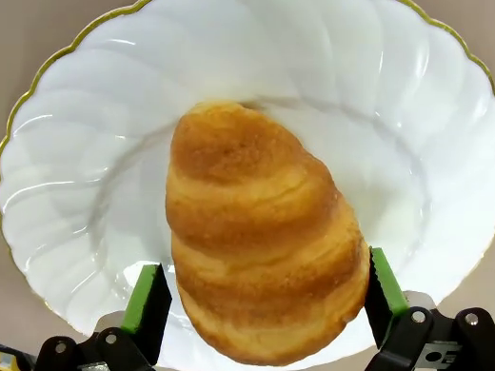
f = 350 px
Input: How wide does the bread measure?
A: 56 mm B: 27 mm
Output: A
